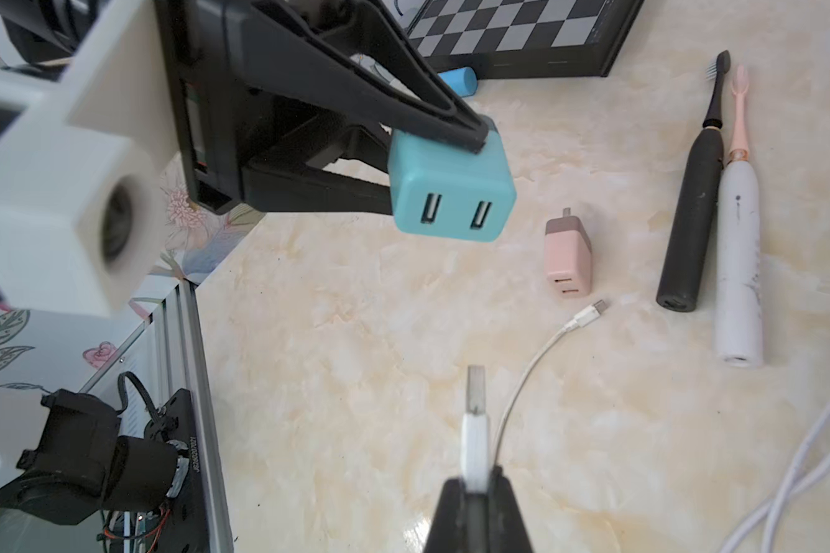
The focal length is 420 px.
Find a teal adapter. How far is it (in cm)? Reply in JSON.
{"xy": [449, 196], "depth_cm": 13.7}
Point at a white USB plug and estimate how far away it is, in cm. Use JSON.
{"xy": [474, 422], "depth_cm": 9.1}
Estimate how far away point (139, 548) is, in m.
0.43
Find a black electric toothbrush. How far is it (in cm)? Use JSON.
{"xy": [688, 202], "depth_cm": 29.4}
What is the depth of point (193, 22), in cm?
12.2
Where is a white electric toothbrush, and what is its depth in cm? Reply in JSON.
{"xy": [738, 261], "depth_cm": 26.0}
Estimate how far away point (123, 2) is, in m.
0.11
